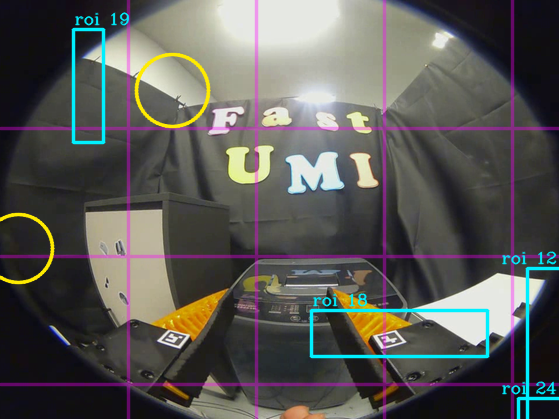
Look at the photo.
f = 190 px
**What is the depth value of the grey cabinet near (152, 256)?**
28.8 cm

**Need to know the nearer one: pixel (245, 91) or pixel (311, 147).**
Pixel (311, 147)

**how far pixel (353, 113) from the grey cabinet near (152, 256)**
169.0 cm

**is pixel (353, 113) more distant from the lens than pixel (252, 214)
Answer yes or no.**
Yes

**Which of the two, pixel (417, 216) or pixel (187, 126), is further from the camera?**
Pixel (187, 126)

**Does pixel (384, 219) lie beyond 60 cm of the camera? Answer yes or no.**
Yes

